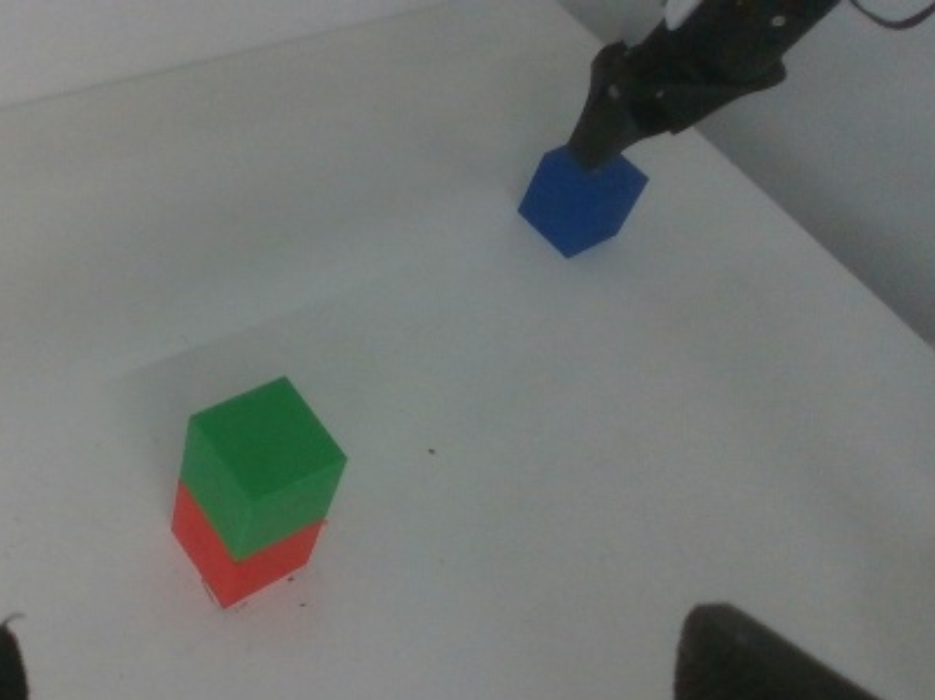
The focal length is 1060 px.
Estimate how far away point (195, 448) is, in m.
0.46
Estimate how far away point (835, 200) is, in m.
0.89
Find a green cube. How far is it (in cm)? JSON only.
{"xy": [261, 464], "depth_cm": 44.2}
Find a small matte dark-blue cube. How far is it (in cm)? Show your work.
Pixel: (579, 202)
Edges: (537, 173), (622, 222)
Size in the image = √((622 − 537)² + (222 − 173)²) = 98 px
Real size ≈ 6.4 cm
Distance from the camera = focal length × real size / size in the image = 1060 × 6.4 / 98 = 69.2 cm
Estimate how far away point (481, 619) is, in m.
0.54
